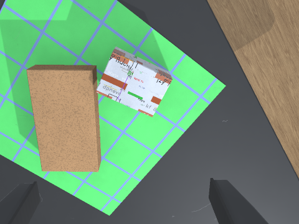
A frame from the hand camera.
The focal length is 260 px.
**At what distance from the camera does the point at (232, 107) appear (cm)?**
34.9 centimetres.

**At what distance from the camera does the point at (249, 176) appear (cm)?**
39.1 centimetres.

**At what distance from the camera does the box @ (134, 82) appear (cm)?**
29.1 centimetres.

